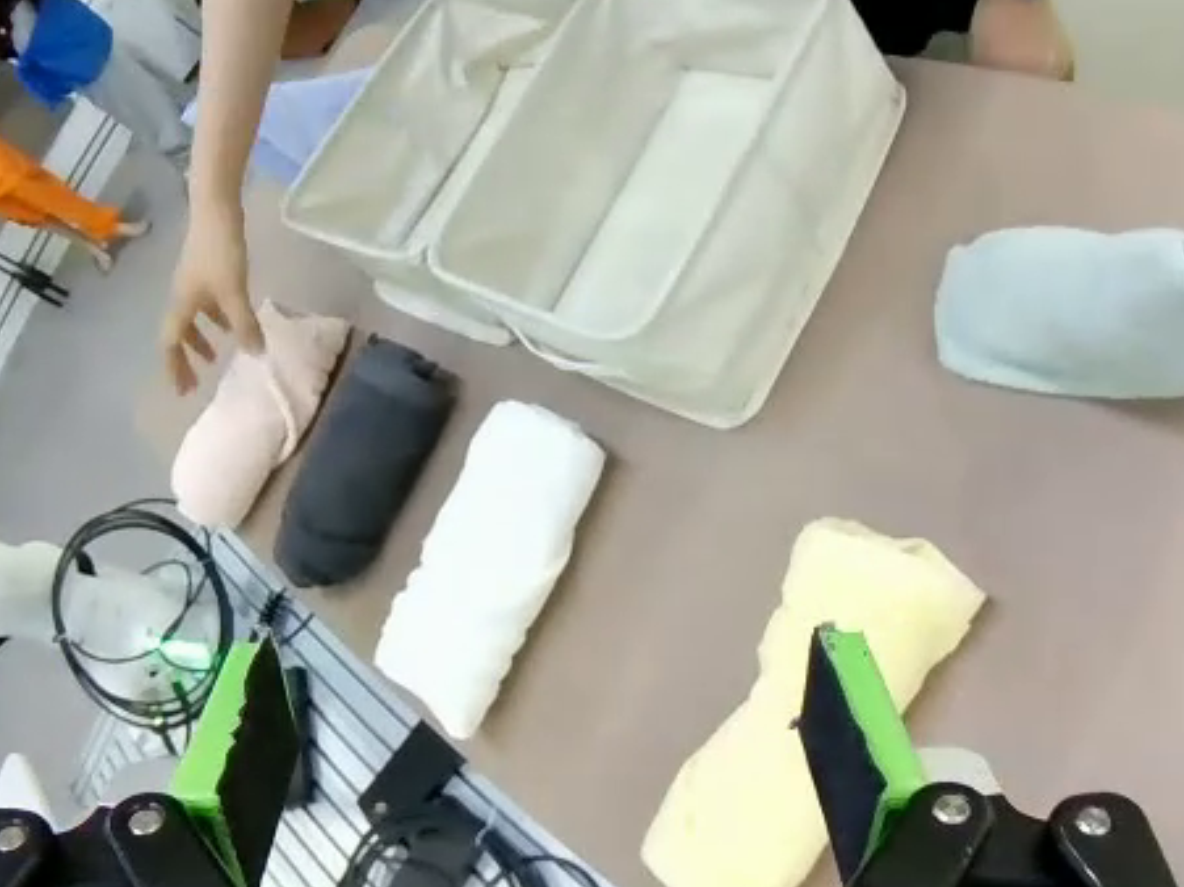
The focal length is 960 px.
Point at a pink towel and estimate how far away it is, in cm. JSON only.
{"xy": [271, 392], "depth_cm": 86.9}
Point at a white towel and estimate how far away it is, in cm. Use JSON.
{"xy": [497, 544], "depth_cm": 60.9}
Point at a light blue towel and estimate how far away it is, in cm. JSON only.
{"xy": [1075, 313], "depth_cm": 39.7}
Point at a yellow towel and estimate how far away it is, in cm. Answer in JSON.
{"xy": [739, 833], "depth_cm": 43.9}
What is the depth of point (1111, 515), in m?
0.452
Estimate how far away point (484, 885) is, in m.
0.730
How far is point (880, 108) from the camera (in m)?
0.607
